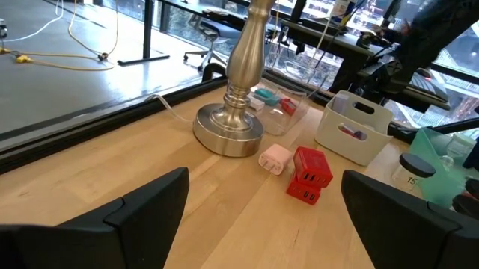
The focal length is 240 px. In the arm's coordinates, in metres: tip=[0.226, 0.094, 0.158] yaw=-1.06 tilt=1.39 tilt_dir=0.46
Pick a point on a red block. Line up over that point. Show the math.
Red block: at (315, 175)
Going straight down, the gripper lands: below the picture
Gap right in the picture: about 0.130 m
Gap up in the picture: about 0.183 m
Picture right, in the arm's axes = (cos(yaw), sin(yaw)) = (cos(-1.06), sin(-1.06)) = (0.489, -0.872)
Picture up, in the arm's axes = (-sin(yaw), cos(yaw)) = (0.872, 0.489)
Move = gap right * picture right + gap up * picture up = 0.130 * (0.489, -0.872) + 0.183 * (0.872, 0.489) = (0.223, -0.024) m
Goal = tip + move = (0.226, 0.094) + (0.223, -0.024) = (0.449, 0.070) m
Length of the move = sqrt(0.223^2 + (-0.024)^2) = 0.224 m
Already lined up (within 0.02 m)? 0.224 >= 0.02, so no
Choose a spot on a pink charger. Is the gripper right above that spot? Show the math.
Pink charger: at (275, 158)
Going straight down, the gripper lands: below the picture
Gap right in the picture: about 0.084 m
Gap up in the picture: about 0.238 m
Picture right, in the arm's axes = (cos(yaw), sin(yaw)) = (cos(-1.06), sin(-1.06)) = (0.489, -0.872)
Picture up, in the arm's axes = (-sin(yaw), cos(yaw)) = (0.872, 0.489)
Move = gap right * picture right + gap up * picture up = 0.084 * (0.489, -0.872) + 0.238 * (0.872, 0.489) = (0.249, 0.043) m
Goal = tip + move = (0.226, 0.094) + (0.249, 0.043) = (0.475, 0.137) m
Length of the move = sqrt(0.249^2 + 0.043^2) = 0.253 m
Lined up (within 0.02 m)? 0.253 >= 0.02, so no
